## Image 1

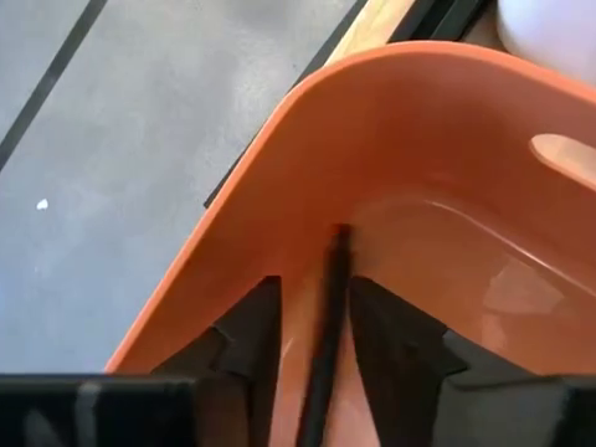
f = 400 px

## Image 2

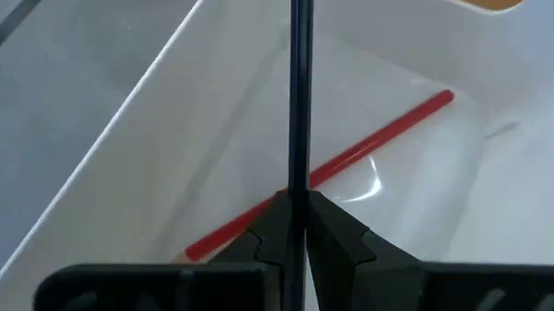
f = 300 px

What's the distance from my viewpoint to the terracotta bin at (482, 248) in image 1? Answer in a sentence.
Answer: The terracotta bin at (482, 248) in image 1 sits about 14.3cm away.
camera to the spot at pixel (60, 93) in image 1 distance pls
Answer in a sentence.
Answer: It's roughly 129.9cm from the lens.
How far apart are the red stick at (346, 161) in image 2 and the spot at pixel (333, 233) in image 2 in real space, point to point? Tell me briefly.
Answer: Straight line: 8.4cm.
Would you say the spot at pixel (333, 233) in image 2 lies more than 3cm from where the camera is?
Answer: Yep
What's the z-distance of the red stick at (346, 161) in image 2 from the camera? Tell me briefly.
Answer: Around 15.2cm.
